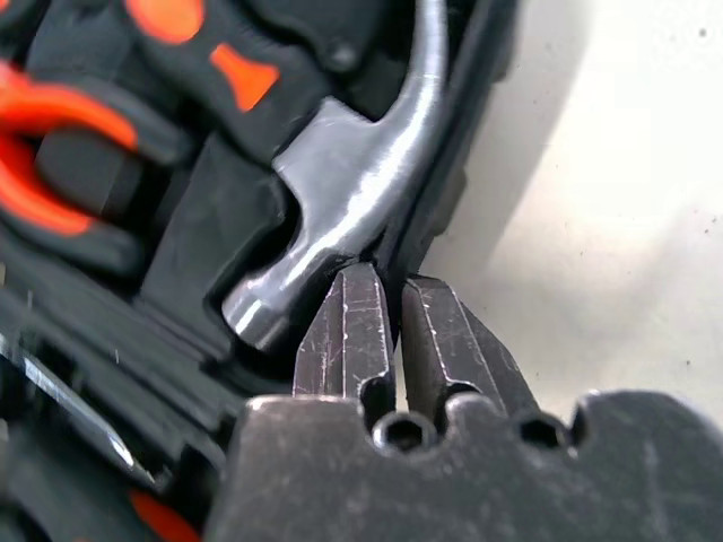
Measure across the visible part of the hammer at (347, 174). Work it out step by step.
Actual span ≈ 2.9 cm
Endpoints: (299, 133), (392, 212)
Span in pixels = sqrt((392 - 299)^2 + (212 - 133)^2) = 122 px
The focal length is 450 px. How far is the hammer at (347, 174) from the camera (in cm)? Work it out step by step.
Depth = focal length * actual span / span in pixels = 450 * 2.9 / 122 = 10.7 cm
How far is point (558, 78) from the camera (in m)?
0.13
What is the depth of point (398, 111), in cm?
9.8
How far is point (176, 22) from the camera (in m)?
0.11
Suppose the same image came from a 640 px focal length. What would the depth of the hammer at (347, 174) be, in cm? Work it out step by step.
Depth = focal length * actual span / span in pixels = 640 * 2.9 / 122 = 15.2 cm
